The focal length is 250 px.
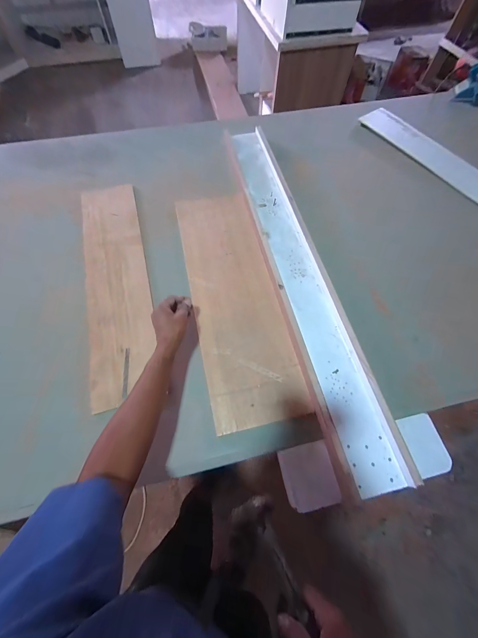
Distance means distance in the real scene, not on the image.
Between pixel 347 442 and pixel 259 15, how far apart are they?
2746 mm

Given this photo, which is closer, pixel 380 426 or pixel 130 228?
pixel 380 426

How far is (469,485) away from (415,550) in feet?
1.42

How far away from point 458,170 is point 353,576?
6.004 ft

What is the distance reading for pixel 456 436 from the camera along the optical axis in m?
1.35

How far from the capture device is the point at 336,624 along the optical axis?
0.34 m

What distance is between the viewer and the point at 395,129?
1.06 m

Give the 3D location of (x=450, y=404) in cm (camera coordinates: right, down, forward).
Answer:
(49.5, 20.1, 59.8)

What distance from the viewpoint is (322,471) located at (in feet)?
1.76

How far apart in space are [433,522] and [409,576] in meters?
0.25

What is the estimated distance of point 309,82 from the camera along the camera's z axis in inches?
74.07

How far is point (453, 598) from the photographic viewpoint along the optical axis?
3.568 feet

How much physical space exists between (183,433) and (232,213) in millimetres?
658

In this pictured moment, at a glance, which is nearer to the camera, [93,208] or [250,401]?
[250,401]

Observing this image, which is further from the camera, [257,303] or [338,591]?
[338,591]

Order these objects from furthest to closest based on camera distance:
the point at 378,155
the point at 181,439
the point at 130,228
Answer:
the point at 378,155
the point at 130,228
the point at 181,439

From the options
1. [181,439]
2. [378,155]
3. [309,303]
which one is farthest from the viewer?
[378,155]

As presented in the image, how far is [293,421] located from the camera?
1.885 ft

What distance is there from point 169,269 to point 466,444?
67.75 inches

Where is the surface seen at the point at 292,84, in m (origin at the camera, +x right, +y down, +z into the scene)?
(0.387, -1.705, 1.850)

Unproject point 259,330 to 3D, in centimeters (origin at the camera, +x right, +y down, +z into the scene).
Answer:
(5.2, 2.9, 66.1)

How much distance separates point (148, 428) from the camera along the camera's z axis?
0.44m

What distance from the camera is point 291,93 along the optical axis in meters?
1.89
